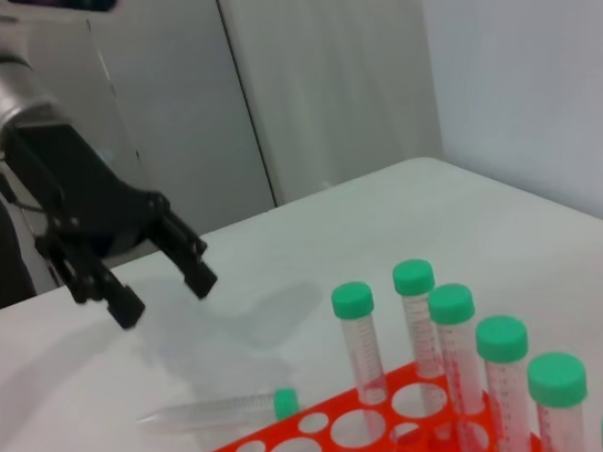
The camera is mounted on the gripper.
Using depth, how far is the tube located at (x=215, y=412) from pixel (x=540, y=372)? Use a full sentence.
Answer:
A straight line from the tube located at (x=215, y=412) to pixel (x=540, y=372) would be 28.3 centimetres long.
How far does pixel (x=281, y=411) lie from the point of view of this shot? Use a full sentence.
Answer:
From the lens, pixel (x=281, y=411) is about 45.0 centimetres away.
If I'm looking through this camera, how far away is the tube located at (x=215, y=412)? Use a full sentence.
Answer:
The tube located at (x=215, y=412) has a depth from the camera of 47.6 centimetres.
